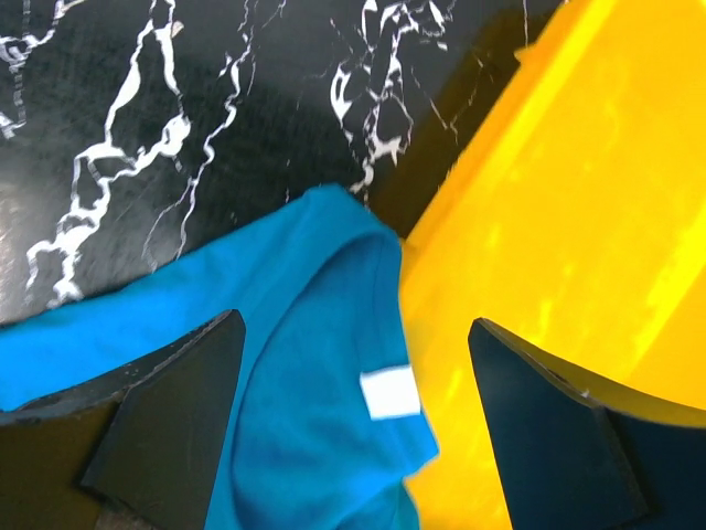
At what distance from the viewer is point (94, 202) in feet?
0.70

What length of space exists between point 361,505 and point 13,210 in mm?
221

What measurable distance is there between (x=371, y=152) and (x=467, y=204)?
0.219 feet

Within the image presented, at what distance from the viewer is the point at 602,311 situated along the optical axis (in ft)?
1.02

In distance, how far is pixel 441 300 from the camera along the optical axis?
276 mm

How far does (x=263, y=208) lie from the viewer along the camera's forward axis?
23.5 centimetres

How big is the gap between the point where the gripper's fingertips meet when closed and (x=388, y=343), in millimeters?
55

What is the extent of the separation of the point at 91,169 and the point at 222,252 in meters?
0.07

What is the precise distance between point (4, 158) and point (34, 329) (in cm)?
8.3

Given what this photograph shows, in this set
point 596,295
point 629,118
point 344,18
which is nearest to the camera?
point 344,18

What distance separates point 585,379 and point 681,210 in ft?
0.97

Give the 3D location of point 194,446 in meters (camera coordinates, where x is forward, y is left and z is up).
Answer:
(0.106, 0.040, -0.044)

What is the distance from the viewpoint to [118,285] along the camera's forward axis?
0.23 metres

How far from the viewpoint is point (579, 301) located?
0.30 meters

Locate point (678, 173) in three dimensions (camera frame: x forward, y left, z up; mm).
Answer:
(301, -227, 68)

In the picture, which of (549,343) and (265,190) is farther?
(549,343)

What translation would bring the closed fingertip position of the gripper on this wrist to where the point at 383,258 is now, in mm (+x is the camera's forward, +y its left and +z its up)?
(61, -14, 25)

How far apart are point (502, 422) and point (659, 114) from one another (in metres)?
0.27

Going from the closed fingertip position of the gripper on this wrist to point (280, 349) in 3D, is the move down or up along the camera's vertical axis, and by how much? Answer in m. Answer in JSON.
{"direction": "down", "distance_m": 0.020}

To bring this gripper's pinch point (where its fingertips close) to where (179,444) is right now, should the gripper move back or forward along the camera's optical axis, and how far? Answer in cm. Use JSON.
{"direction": "back", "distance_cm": 5.2}

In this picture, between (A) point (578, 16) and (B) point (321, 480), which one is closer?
(B) point (321, 480)

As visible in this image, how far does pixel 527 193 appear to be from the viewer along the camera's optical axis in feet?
0.90

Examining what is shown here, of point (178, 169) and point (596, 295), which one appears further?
point (596, 295)

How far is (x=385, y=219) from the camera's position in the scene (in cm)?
25.5

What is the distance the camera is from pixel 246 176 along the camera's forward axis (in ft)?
0.75

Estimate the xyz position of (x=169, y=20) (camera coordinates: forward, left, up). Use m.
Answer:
(0.203, 0.090, 0.119)

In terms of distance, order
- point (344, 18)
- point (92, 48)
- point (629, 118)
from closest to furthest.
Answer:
point (92, 48)
point (344, 18)
point (629, 118)
